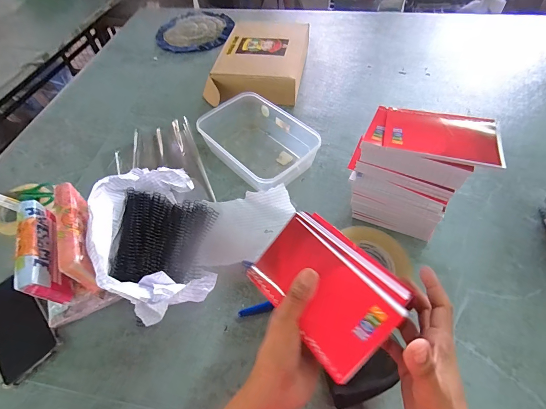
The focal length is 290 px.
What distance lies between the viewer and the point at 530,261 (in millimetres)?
456

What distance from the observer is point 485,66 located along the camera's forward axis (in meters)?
0.768

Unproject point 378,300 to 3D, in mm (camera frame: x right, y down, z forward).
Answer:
(89, 81, 244)

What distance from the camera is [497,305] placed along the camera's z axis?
424 mm

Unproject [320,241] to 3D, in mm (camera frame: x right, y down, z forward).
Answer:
(46, 36, 279)

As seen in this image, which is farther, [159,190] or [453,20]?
[453,20]

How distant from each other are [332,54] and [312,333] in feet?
2.729

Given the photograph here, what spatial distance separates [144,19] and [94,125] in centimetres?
62.7

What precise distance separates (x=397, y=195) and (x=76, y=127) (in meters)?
0.744

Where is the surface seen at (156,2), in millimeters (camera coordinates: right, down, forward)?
(-878, -1519, 2175)

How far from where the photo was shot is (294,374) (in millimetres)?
258

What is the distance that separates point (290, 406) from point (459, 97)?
2.504 feet

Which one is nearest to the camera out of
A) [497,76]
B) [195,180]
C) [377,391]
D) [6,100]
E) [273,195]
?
[377,391]

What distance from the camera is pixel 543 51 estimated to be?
805mm

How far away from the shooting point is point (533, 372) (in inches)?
14.76

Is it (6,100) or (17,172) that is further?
(6,100)

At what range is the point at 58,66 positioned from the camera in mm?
1514

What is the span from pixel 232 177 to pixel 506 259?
494mm

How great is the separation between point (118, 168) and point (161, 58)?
44.8 cm

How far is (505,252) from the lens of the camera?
0.467m

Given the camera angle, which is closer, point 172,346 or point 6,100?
point 172,346

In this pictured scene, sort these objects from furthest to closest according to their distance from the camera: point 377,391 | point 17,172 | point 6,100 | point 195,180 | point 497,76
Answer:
1. point 6,100
2. point 497,76
3. point 17,172
4. point 195,180
5. point 377,391

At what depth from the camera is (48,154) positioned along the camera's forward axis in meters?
0.670
